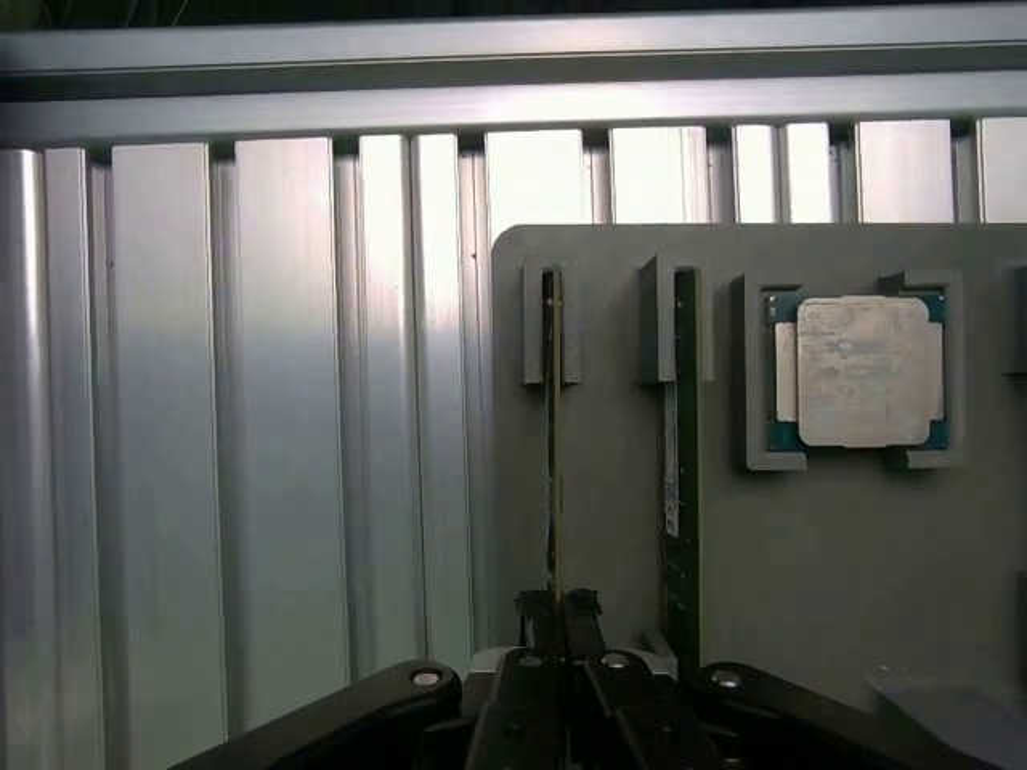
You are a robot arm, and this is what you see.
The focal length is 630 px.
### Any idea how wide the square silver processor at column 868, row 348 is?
Looks like 41 mm.

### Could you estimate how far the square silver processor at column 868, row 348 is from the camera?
Estimated at 178 mm.

